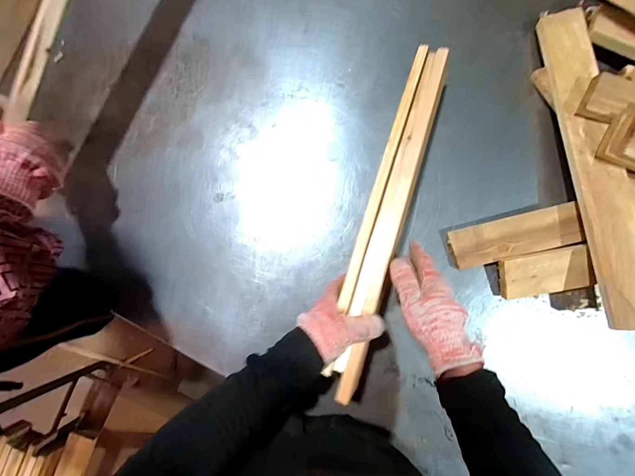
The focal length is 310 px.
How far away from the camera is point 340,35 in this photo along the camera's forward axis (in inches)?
20.72

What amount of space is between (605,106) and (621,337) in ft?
1.10

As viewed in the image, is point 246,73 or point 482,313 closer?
point 482,313

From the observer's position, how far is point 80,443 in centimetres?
69.7

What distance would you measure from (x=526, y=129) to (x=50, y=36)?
2.241 feet

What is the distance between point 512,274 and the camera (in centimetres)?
45.5

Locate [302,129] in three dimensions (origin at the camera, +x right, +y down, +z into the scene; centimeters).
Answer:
(-2.5, -18.3, 52.2)

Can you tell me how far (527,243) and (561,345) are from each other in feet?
0.54

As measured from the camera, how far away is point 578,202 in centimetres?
44.7

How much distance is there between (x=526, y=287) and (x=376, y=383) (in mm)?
266

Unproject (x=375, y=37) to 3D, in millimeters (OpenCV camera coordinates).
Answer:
(98, -337, 522)

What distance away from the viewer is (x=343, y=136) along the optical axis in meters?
0.51

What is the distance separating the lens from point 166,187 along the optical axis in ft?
1.69

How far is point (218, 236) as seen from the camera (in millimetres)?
513

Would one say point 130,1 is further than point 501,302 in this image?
Yes

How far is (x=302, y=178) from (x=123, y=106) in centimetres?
34.5

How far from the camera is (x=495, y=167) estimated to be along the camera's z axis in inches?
19.70

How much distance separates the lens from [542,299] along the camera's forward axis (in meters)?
0.47

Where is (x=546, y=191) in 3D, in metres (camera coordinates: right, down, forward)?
(0.359, -0.073, 0.488)

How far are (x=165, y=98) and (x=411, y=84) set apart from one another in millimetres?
407

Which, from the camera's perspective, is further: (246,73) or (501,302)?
(246,73)
